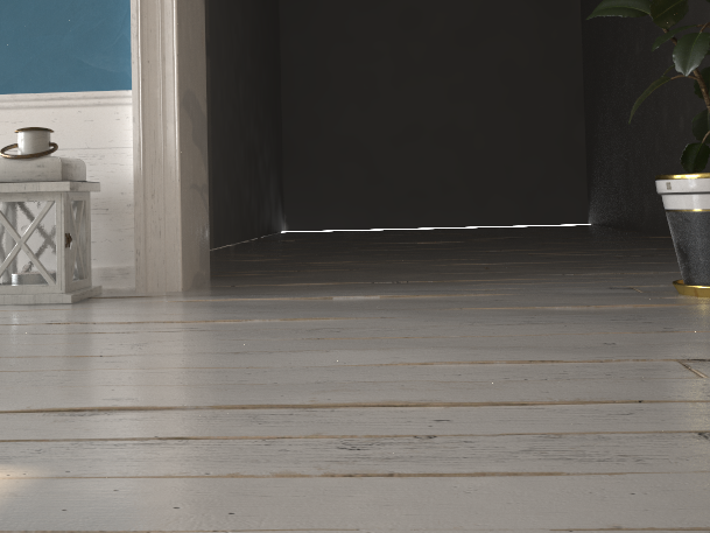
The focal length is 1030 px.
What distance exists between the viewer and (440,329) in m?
2.01

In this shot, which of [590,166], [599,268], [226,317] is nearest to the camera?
[226,317]

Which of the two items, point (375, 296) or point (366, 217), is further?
point (366, 217)

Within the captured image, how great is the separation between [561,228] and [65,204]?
5811mm

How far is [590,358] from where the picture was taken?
159 centimetres

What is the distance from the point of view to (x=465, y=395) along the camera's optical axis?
132 cm

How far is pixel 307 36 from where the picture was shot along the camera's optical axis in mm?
8945

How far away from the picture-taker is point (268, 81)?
819 cm

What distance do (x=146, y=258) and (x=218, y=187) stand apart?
118 inches

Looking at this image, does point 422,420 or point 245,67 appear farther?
point 245,67

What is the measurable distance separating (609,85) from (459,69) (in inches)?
62.9

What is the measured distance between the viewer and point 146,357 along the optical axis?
1740mm

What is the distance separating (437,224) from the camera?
354 inches

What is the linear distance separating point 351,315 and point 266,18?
623cm

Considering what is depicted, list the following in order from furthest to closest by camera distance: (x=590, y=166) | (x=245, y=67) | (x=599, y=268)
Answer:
1. (x=590, y=166)
2. (x=245, y=67)
3. (x=599, y=268)

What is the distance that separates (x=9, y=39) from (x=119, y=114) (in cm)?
41

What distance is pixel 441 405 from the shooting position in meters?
1.28

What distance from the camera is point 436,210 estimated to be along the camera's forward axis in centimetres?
898

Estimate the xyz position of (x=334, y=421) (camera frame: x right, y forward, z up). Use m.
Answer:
(-0.02, 1.20, -0.18)

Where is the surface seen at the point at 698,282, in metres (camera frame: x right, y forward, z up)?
(0.83, 2.50, -0.04)

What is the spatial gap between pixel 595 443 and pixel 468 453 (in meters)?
0.13

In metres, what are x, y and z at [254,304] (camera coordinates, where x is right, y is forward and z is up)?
(-0.25, 2.60, -0.09)

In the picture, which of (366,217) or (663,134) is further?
(366,217)
